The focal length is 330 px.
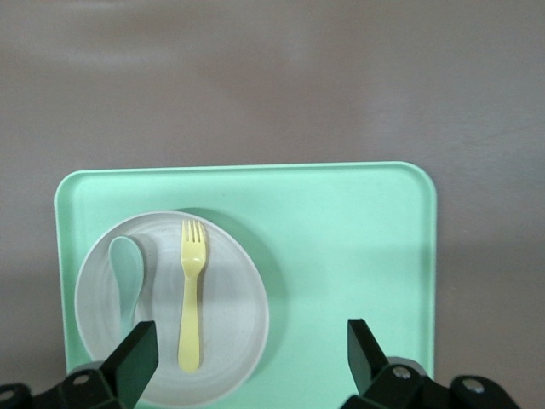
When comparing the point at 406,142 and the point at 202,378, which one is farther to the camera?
the point at 202,378

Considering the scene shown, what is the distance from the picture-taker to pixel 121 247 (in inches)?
12.66

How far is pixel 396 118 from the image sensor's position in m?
0.304

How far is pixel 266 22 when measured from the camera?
0.313m

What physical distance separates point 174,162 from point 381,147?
203 mm

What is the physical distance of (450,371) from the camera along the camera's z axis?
314 millimetres

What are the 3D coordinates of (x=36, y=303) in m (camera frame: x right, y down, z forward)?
(-0.267, 0.109, 0.365)

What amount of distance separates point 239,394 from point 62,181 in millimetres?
288

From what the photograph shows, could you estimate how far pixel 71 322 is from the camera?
35.1 centimetres

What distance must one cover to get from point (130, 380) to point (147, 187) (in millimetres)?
244

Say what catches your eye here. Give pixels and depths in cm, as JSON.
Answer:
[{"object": "plate", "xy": [229, 289], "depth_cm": 33.2}]

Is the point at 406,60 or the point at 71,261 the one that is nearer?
the point at 406,60

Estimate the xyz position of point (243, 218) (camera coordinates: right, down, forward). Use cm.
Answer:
(-3.0, 1.3, 32.7)

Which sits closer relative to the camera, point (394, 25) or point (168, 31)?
point (394, 25)

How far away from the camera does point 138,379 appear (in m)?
0.128

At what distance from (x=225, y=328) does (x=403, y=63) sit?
30.8 centimetres

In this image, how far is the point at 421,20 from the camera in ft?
0.968

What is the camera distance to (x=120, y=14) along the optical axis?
33.1cm
